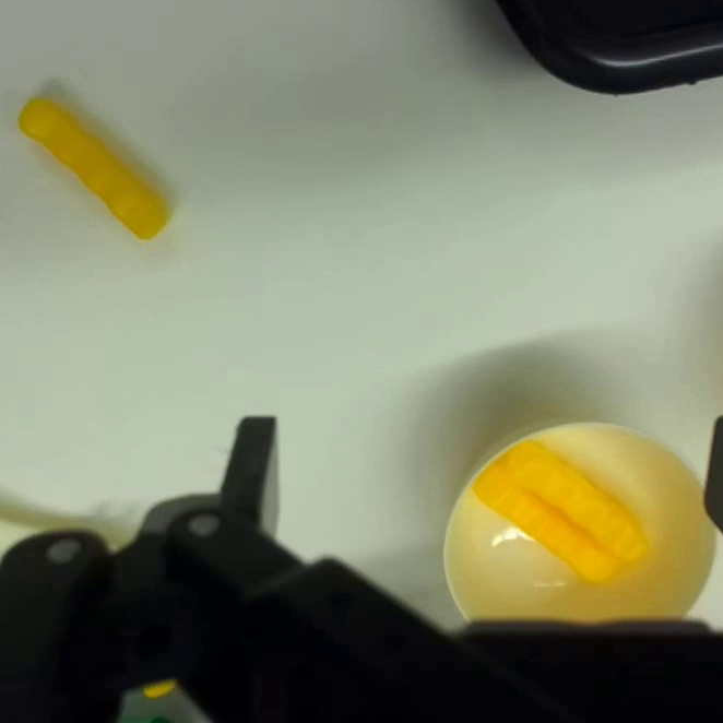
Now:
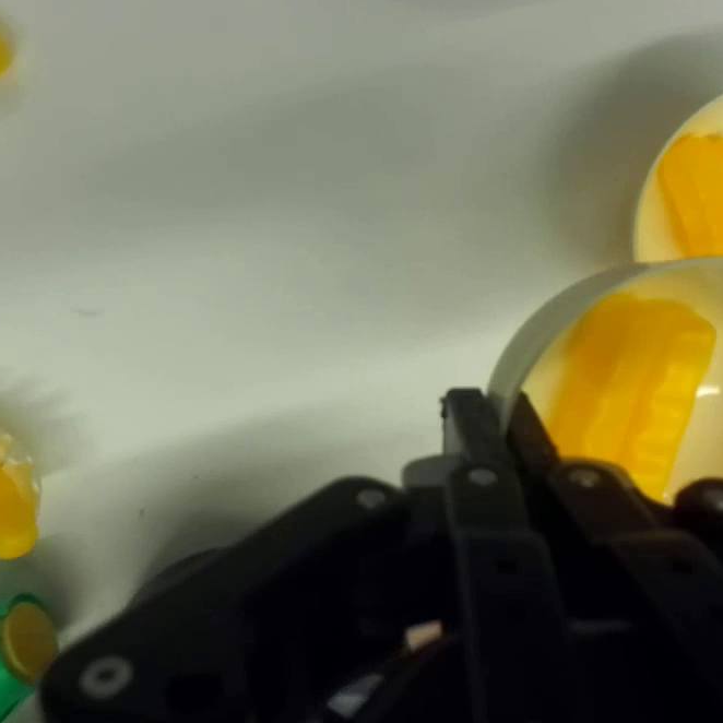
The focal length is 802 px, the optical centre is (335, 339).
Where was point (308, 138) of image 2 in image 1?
[454, 296]
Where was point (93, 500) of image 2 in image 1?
hidden
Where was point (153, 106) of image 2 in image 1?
[305, 265]
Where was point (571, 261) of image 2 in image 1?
[706, 414]
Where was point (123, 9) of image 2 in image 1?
[283, 175]
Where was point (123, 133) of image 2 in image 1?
[275, 289]
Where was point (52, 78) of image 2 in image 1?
[210, 237]
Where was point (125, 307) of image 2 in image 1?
hidden
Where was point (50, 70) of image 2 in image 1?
[209, 230]
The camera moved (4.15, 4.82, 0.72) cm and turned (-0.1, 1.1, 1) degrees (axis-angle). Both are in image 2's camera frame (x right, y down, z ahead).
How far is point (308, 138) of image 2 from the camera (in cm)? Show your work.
In image 1: (454, 296)
Lens distortion: small
Corrected for the turn = (454, 296) rotated by (0.1, -1.1, -1) degrees = (438, 293)
Shift in y = 293 − 138 = 155 px
Pixels from centre = 293 − 339 = -46 px
Depth = (focal length × move down − pixels from centre × move ahead) / shift = (802 × 4.82 − (-46) × 0.72) / 155 = (3865.64 − (-33.12)) / 155 = 3898.76 / 155 = 25.2 cm
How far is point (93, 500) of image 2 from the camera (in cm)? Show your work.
In image 1: hidden, so can't triangulate
Estimated depth ≈ 28.6 cm
